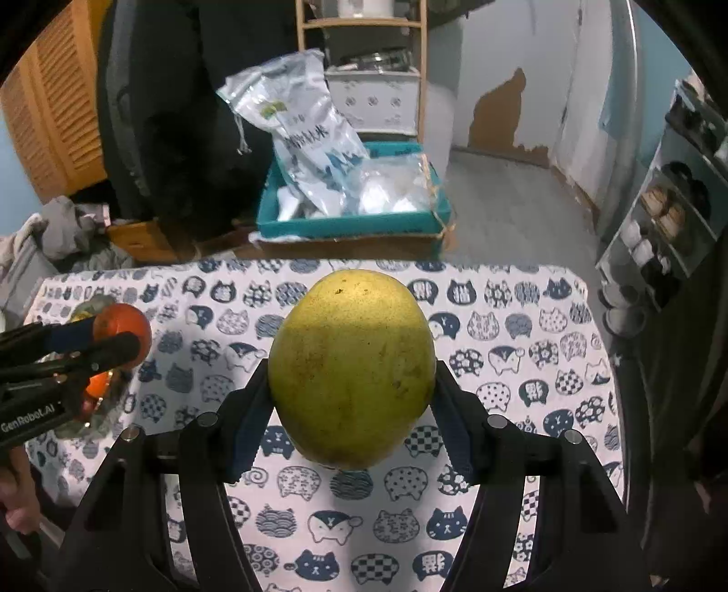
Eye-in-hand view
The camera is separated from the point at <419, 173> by 0.435 m.
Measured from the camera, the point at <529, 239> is 0.946 m away.
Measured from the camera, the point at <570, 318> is 0.289 m away.
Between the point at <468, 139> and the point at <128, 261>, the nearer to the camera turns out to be the point at <128, 261>.
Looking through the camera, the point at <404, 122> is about 0.598 m away.
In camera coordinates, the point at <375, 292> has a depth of 0.096 m.
